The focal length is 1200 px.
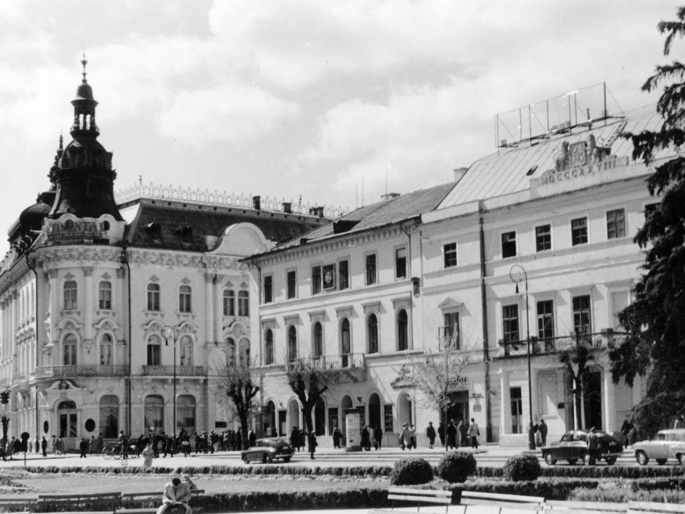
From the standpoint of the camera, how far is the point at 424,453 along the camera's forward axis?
47.4 meters

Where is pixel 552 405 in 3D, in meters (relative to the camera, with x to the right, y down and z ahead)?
(9.16, 6.47, 52.51)

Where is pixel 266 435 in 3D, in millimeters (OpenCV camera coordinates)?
(-4450, 10383, 70042)

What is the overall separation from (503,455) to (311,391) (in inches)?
727

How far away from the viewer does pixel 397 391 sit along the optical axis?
60.9 m

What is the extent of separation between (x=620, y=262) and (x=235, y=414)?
96.2 feet

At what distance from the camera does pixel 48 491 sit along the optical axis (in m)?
36.6

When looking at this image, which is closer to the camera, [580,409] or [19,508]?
[19,508]

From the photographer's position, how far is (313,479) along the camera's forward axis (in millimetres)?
38246

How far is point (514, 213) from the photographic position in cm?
5529

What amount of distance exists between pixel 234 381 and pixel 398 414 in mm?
12334

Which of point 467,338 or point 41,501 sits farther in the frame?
point 467,338

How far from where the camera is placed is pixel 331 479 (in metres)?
37.7

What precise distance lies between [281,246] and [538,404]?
24.2m

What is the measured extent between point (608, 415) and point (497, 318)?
8125 millimetres

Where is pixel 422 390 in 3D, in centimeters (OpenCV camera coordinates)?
(382, 639, 5771)

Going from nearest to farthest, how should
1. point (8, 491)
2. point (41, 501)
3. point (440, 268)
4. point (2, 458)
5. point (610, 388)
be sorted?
1. point (41, 501)
2. point (8, 491)
3. point (610, 388)
4. point (440, 268)
5. point (2, 458)

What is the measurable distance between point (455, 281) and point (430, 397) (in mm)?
5797

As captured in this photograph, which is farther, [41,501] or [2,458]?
[2,458]

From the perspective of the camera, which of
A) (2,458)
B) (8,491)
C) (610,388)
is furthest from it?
(2,458)

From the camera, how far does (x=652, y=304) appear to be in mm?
38860

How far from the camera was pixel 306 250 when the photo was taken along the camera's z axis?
67554 millimetres

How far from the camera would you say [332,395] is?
6506 cm
